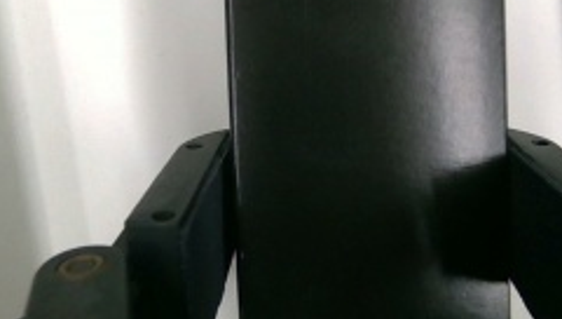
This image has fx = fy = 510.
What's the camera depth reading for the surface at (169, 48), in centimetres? 13.6 centimeters
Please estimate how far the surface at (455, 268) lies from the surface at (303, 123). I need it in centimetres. 3.5 centimeters
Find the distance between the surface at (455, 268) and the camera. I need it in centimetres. 8.3 centimeters
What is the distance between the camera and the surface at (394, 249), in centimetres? 8.3 centimeters
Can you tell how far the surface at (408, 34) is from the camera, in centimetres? 8.2 centimeters
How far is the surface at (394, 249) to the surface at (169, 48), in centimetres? 8.4 centimeters
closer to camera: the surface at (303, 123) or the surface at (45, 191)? the surface at (303, 123)
